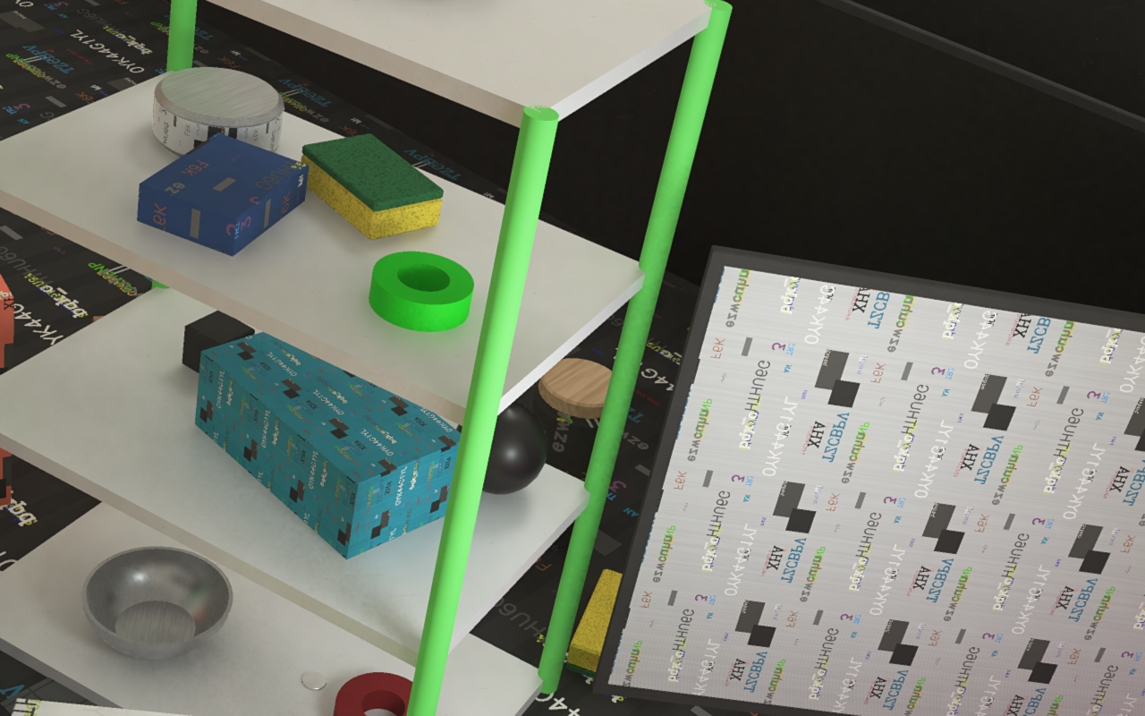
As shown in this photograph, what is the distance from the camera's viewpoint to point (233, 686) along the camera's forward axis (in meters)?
1.219

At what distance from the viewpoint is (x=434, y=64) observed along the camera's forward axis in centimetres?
84.6

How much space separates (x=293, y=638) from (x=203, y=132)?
16.05 inches

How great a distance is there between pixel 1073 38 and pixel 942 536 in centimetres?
59.2

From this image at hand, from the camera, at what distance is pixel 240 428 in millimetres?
1126

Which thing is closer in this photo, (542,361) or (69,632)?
(542,361)

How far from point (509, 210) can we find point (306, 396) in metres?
0.321

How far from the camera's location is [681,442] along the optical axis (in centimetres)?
107.6

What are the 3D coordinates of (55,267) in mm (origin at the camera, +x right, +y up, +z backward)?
(-515, 90, -1662)

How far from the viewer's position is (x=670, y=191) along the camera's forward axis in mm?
1059

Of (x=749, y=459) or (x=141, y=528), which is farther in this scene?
(x=141, y=528)

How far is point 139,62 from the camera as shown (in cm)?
209.1

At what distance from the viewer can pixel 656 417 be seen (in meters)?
1.645

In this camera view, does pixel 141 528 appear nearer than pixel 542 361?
No

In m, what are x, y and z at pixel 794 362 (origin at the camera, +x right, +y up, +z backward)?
(0.139, -0.003, -1.045)

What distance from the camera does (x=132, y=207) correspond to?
103.5 cm

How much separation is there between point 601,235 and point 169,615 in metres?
0.813
